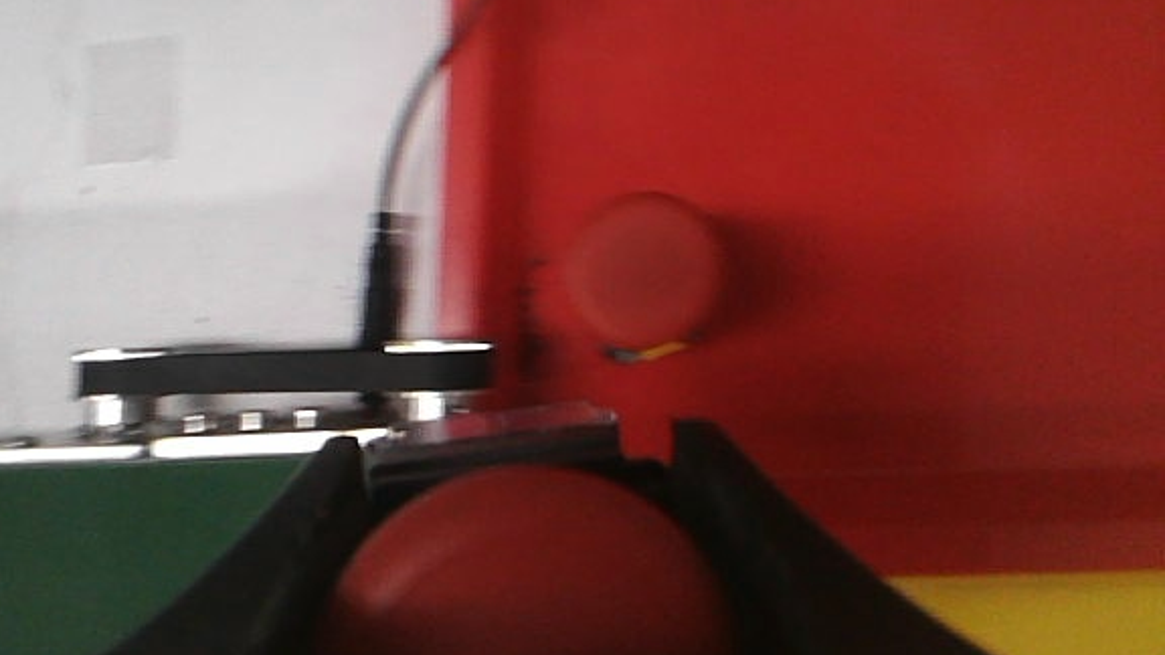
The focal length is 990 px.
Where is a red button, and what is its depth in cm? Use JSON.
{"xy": [526, 603], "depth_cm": 8.5}
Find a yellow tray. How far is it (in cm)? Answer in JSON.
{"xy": [1054, 643], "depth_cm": 29.0}
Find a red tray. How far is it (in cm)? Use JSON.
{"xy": [923, 75], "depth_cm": 31.0}
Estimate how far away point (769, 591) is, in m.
0.078
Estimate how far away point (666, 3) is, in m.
0.317
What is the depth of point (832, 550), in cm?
8.4
